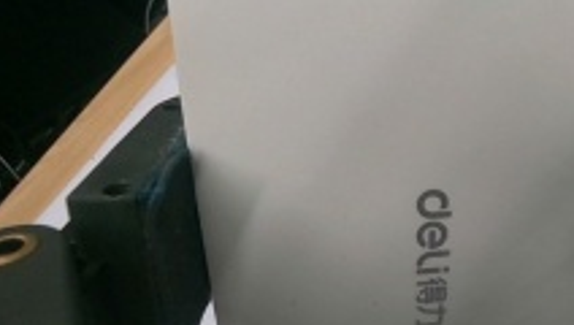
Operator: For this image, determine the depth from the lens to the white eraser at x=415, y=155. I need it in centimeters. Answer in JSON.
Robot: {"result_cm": 8.6}
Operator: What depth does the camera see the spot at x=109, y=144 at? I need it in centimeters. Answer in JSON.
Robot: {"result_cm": 39.5}
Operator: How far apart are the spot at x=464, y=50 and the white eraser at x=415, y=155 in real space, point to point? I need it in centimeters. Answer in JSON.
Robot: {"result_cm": 1.7}
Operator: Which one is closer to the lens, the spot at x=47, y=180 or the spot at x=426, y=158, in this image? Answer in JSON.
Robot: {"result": "spot at x=426, y=158"}
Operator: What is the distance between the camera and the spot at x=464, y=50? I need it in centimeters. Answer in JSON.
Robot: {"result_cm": 8.1}
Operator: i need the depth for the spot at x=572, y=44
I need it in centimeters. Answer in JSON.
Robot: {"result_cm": 7.9}
